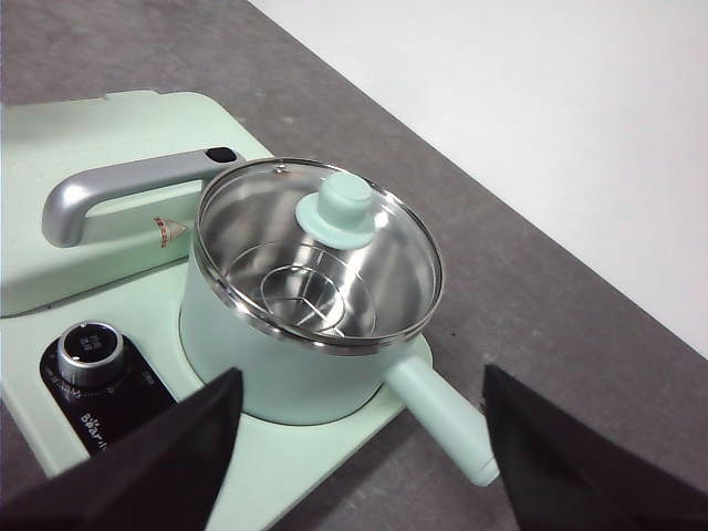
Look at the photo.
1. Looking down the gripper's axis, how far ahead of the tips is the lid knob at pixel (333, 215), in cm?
Projected onto the approach axis, the distance from the fingertips to the lid knob at pixel (333, 215) comes to 16.5 centimeters.
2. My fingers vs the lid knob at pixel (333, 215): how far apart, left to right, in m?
The left/right gap between the gripper fingers and the lid knob at pixel (333, 215) measures 0.017 meters to the left.
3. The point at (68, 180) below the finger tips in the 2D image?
No.
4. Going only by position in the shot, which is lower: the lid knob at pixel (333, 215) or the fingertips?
In the shot, the fingertips appear lower than the lid knob at pixel (333, 215).
